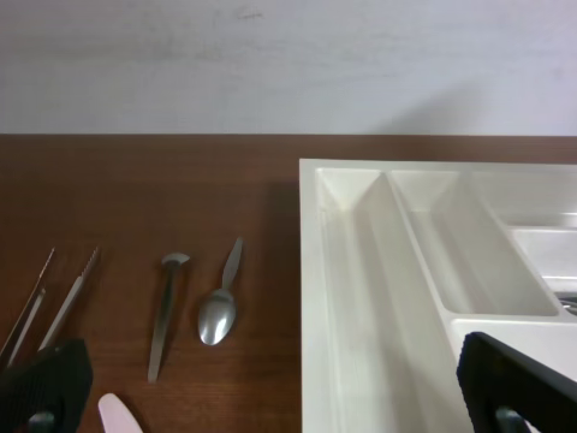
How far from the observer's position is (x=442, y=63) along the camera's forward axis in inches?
22.39

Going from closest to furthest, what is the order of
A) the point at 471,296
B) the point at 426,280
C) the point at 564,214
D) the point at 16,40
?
the point at 426,280, the point at 471,296, the point at 564,214, the point at 16,40

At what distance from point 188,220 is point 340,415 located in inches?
9.98

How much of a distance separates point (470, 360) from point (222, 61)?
0.552m

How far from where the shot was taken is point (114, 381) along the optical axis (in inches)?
10.41

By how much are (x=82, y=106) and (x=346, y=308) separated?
51.0 cm

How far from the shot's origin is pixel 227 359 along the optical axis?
0.282 m

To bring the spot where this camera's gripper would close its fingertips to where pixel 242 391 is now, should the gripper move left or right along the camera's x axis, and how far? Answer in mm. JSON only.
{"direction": "left", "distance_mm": 28}

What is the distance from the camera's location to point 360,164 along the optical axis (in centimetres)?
43.7

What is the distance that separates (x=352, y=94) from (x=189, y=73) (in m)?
0.244

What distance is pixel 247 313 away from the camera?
0.318 m

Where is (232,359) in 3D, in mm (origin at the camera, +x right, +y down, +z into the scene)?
(-41, 104, 282)

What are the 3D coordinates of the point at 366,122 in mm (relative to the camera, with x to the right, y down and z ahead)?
(121, -148, 614)

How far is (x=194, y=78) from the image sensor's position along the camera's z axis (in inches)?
22.50

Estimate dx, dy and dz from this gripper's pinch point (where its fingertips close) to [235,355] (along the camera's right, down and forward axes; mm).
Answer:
(-36, 68, 189)

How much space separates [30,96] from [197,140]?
261 mm

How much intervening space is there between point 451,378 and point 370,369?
0.060 meters

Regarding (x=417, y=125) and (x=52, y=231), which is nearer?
(x=52, y=231)

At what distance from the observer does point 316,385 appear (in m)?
0.219

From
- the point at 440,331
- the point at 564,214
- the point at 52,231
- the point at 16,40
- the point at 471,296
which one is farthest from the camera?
the point at 16,40

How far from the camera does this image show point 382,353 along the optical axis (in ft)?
0.962

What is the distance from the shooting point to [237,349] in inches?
11.39

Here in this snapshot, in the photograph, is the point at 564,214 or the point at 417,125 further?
the point at 417,125

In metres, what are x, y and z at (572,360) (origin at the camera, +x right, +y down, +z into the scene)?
(0.191, 0.097, 0.265)

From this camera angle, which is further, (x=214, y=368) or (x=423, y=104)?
(x=423, y=104)

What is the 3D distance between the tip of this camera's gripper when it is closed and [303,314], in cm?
16.8

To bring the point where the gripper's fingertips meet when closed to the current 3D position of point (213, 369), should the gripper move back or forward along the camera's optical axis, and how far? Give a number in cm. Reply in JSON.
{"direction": "forward", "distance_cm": 17.9}
